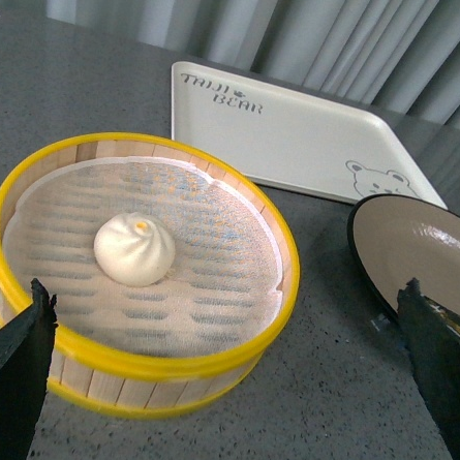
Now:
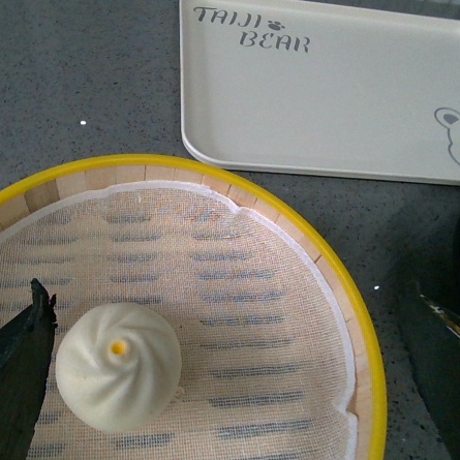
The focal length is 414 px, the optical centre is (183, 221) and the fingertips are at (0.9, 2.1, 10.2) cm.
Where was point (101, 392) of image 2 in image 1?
[129, 247]
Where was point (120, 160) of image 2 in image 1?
[140, 137]
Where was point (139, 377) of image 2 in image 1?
[152, 244]
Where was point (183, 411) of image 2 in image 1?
[172, 285]
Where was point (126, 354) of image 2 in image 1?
[146, 229]
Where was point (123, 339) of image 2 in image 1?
[144, 222]
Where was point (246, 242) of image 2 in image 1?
[216, 204]
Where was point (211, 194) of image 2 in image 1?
[195, 171]
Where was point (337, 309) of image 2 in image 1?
[273, 239]
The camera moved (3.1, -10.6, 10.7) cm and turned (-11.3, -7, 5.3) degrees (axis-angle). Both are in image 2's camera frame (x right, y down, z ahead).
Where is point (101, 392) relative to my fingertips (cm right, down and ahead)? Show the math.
In image 1: (129, 247)
Lens distortion: small
Corrected for the turn = (129, 247) rotated by (11.3, 7, -5.3) degrees = (179, 168)
Parallax in y = 168 - 392 = -224 px
Pixels from centre = 168 - 221 = -53 px
Depth = (focal length * move down - pixels from centre * move ahead) / parallax = (414 * (-10.6) - (-53) * 10.7) / (-224) = (-4388.4 - (-567.1)) / (-224) = -3821.3 / (-224) = 17.1 cm
Right of the camera = (x - centre x) * depth / focal length = (101 - 183) * 17.1 / 414 = -3.4 cm
Down from the camera = (y - centre y) * depth / focal length = (392 - 221) * 17.1 / 414 = 7.1 cm
Offset = (right, down, depth) - fingertips = (-3.4, 7.1, 17.1) - (0.9, 2.1, 10.2) = (-4.3, 5.0, 6.9) cm
If I closed now, would that point be between the fingertips? no
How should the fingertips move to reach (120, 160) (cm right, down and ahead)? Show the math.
In image 1: (140, 137)
Lens distortion: small
Corrected for the turn = (140, 137) rotated by (11.3, 7, -5.3) degrees = (178, 50)
Parallax in y = 50 - 160 = -110 px
Pixels from centre = 50 - 221 = -171 px
Depth = (focal length * move down - pixels from centre * move ahead) / parallax = (414 * (-10.6) - (-171) * 10.7) / (-110) = (-4388.4 - (-1829.7)) / (-110) = -2558.7 / (-110) = 23.3 cm
Right of the camera = (x - centre x) * depth / focal length = (120 - 183) * 23.3 / 414 = -3.5 cm
Down from the camera = (y - centre y) * depth / focal length = (160 - 221) * 23.3 / 414 = -3.4 cm
Offset = (right, down, depth) - fingertips = (-3.5, -3.4, 23.3) - (0.9, 2.1, 10.2) = (-4.4, -5.5, 13.1) cm
If I closed now, would that point be between the fingertips? no
